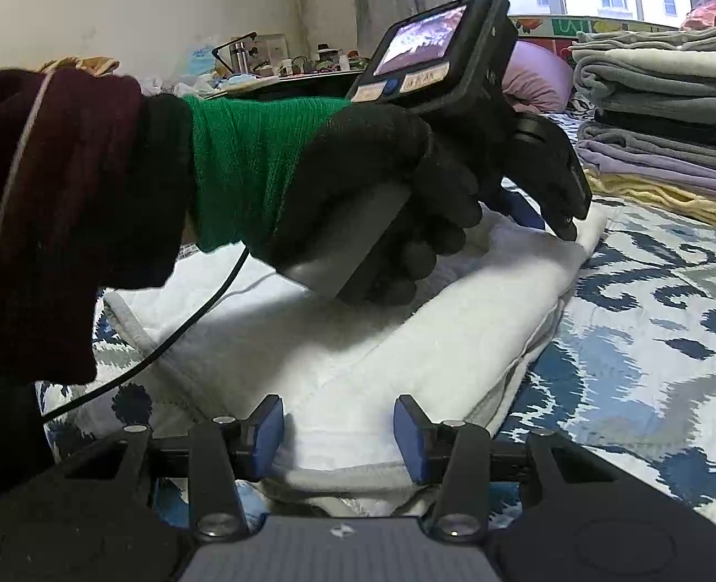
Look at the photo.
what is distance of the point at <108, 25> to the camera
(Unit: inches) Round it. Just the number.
50
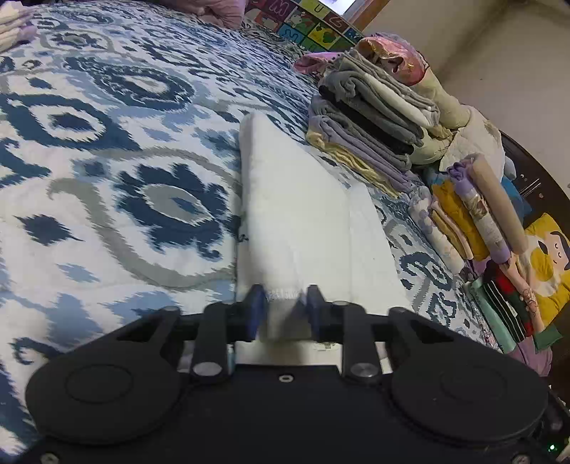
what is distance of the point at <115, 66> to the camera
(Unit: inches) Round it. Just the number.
11
